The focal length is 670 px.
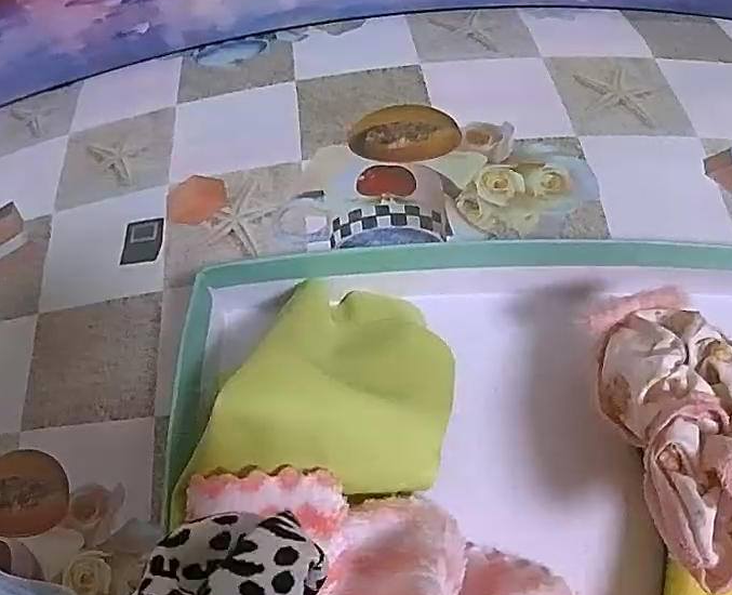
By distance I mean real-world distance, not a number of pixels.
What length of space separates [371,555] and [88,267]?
7.91 inches

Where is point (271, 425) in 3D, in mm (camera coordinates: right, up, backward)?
(-29, -40, -203)

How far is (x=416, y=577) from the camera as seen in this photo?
174mm

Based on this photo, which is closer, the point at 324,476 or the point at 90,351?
the point at 324,476

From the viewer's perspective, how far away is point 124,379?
0.887 ft

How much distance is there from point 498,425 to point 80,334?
188 millimetres

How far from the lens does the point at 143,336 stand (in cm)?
28.0

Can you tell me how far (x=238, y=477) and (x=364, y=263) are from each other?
3.84 inches

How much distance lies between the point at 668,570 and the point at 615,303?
0.090m

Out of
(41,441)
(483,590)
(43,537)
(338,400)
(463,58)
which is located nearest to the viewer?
(483,590)

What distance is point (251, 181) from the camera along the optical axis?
317mm

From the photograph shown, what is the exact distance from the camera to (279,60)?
36.4 cm

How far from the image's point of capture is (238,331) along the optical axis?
27.2cm

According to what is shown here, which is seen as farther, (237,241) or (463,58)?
(463,58)

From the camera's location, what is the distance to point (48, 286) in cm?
30.3

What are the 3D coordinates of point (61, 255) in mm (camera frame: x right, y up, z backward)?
(-151, 26, -311)

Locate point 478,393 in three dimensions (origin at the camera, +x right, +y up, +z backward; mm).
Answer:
(43, -34, -247)

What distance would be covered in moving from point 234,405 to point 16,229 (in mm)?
207

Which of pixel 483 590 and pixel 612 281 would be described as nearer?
pixel 483 590

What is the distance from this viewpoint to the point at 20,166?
13.92 inches

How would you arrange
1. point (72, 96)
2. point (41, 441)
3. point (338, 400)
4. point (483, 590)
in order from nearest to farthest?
point (483, 590), point (338, 400), point (41, 441), point (72, 96)

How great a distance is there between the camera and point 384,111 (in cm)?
33.1

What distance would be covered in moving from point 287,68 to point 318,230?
119 mm
